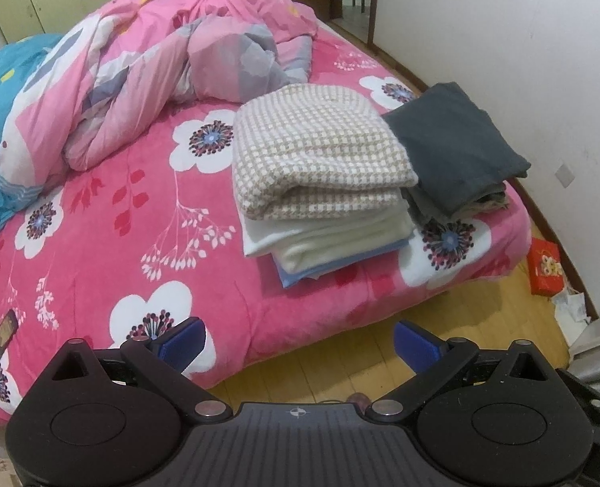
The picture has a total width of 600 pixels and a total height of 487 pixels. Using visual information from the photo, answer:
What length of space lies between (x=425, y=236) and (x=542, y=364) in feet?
1.70

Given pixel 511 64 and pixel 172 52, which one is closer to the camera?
pixel 172 52

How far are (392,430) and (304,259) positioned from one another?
393mm

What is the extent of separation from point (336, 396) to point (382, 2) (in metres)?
2.26

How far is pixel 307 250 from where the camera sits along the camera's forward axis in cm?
43.4

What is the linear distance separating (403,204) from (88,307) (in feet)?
2.09

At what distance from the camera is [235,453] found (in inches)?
1.84

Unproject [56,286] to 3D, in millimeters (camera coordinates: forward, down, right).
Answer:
(545, 96, -585)

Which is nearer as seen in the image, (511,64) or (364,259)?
(364,259)

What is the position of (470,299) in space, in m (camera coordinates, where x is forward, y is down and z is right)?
(0.991, 0.204, 0.640)

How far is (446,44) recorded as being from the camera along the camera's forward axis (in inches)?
48.40

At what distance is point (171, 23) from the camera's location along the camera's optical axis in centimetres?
70.2

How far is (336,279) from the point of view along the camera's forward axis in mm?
520

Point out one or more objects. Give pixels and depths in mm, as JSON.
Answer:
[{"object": "wooden floor", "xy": [326, 372], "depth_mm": 900}, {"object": "rumpled pink quilt", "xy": [146, 81], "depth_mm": 657}, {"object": "bed", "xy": [110, 244], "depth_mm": 595}]

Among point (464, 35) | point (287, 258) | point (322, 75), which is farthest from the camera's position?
point (464, 35)

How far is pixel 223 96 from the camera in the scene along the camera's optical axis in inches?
30.27

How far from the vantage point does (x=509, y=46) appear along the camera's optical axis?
868 millimetres

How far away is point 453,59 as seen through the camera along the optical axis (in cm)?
124.7
